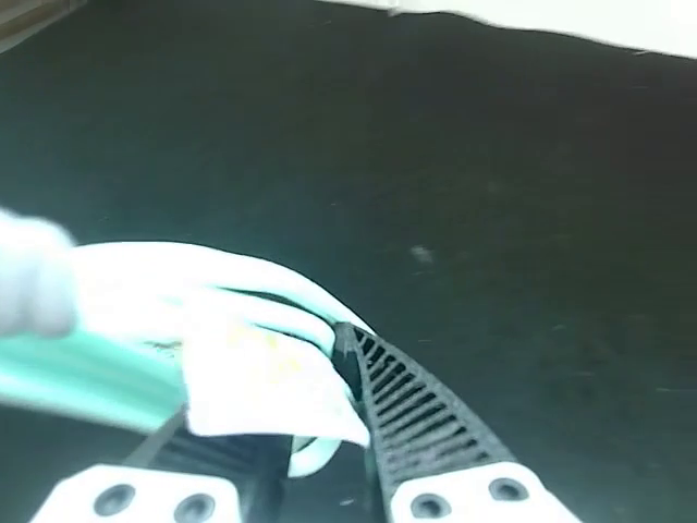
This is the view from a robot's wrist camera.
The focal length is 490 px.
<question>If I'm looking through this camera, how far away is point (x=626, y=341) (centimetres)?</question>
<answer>Depth: 19.8cm.</answer>
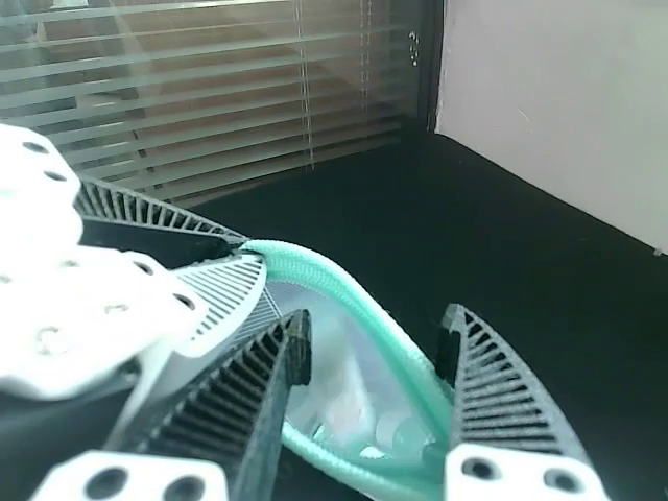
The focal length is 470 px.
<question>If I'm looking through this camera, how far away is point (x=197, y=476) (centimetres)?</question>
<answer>Depth: 7.3cm.</answer>
